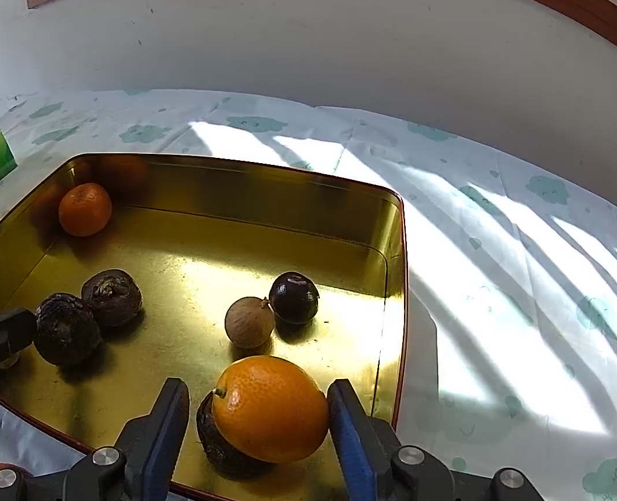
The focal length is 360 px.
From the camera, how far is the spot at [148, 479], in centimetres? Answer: Maybe 6.1 cm.
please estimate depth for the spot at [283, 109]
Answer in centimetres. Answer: Around 40.8 cm.
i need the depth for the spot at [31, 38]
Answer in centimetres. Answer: Roughly 56.6 cm.
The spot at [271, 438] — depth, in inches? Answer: Somewhere near 3.7 in.
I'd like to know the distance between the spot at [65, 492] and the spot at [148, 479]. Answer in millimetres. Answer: That's roughly 20 mm.
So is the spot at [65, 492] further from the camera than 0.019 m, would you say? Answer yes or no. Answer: yes
